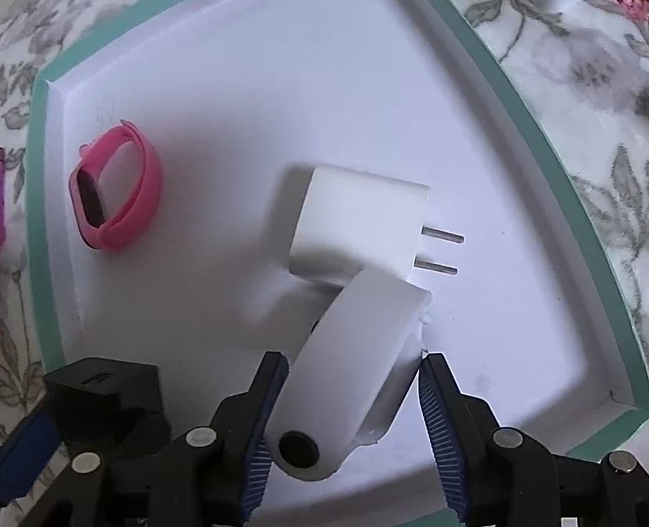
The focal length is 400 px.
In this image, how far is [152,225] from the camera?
178mm

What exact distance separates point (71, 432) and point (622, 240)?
0.237 metres

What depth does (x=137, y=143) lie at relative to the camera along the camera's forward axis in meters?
0.172

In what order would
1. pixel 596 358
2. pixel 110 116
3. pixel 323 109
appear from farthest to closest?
pixel 110 116, pixel 323 109, pixel 596 358

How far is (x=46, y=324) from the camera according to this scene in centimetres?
16.6

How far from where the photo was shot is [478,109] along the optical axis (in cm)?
15.9

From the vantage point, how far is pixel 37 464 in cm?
10.4

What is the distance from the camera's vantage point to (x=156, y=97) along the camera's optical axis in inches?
7.61

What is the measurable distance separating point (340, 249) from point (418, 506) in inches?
4.19

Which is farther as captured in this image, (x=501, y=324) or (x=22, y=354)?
(x=22, y=354)

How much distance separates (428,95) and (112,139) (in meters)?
0.161

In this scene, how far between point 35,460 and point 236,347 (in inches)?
3.82

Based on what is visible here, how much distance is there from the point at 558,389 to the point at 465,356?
4.3cm

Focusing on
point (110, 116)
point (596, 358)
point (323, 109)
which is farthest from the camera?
point (110, 116)

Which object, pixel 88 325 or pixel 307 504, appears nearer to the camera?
pixel 307 504

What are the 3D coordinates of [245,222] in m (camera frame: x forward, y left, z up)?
(0.168, 0.034, 0.017)

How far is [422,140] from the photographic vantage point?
0.162 m

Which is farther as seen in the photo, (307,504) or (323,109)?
(323,109)

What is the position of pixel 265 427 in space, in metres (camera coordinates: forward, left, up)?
(0.089, 0.014, -0.039)

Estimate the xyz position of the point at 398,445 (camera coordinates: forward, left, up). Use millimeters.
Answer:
(141, -28, -71)

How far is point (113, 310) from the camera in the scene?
174 mm

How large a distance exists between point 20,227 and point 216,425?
0.217 meters

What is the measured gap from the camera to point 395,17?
6.97 inches
